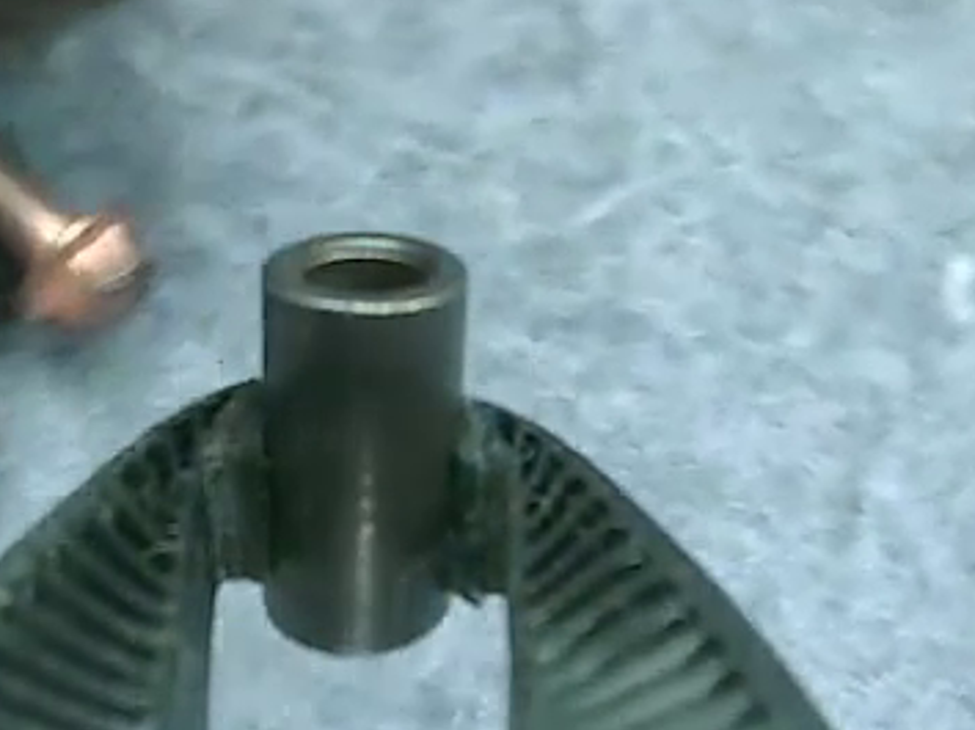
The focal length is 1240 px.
- true width of the dark sleeve: 1.7cm
- the dark sleeve span: 3.8cm
